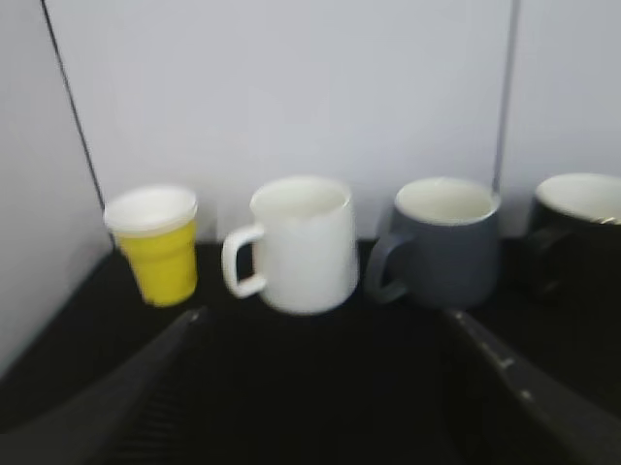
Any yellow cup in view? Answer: yes
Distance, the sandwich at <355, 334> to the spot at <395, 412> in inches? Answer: sandwich not found
